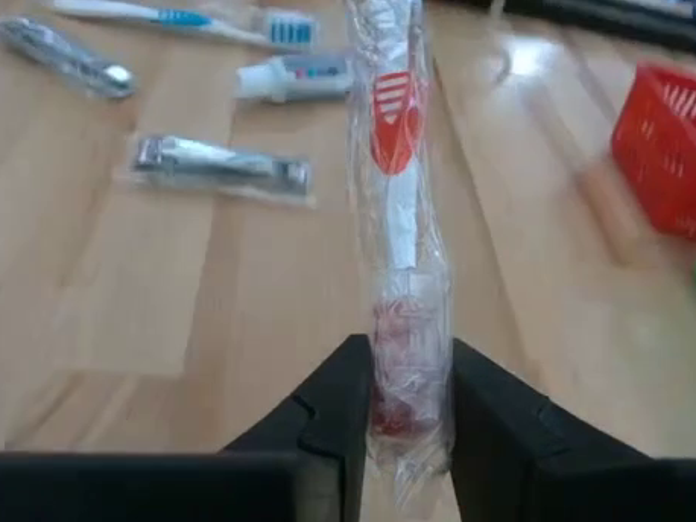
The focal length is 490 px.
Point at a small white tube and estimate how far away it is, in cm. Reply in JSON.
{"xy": [294, 76], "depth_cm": 28.0}
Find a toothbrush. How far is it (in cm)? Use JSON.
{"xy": [286, 31], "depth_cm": 32.2}
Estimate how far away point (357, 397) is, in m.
0.08
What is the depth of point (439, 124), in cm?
31.9
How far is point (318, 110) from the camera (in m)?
0.29
